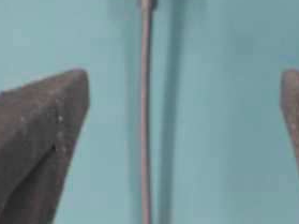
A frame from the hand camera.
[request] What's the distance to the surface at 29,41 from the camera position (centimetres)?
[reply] 24.2
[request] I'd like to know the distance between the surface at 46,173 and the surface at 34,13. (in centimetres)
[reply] 11.8
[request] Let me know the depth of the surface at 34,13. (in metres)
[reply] 0.241
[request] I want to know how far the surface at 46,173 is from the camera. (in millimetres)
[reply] 134
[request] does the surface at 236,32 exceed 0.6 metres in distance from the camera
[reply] Nope
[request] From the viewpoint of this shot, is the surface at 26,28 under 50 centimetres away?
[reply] Yep
